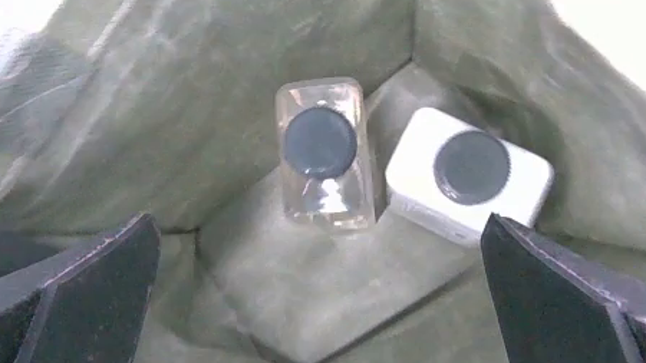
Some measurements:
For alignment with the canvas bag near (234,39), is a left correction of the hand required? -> yes
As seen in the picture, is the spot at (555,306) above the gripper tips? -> No.
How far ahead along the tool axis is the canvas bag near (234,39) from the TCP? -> Roughly 4.6 in.
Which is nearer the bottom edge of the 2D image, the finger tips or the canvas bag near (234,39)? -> The finger tips.
